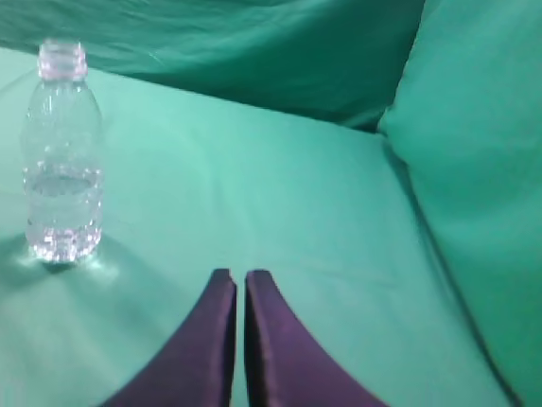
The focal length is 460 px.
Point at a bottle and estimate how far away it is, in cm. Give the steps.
Position in the image: (61, 136)
Edge pixels: (23, 151), (99, 150)
Span in pixels = sqrt((99 - 23)^2 + (151 - 150)^2) = 76 px
Real span ≈ 5.2 cm
Depth = focal length * real span / span in pixels = 460 * 5.2 / 76 = 31.5 cm
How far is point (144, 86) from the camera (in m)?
0.716
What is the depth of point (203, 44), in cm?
72.6
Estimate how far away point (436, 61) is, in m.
0.551
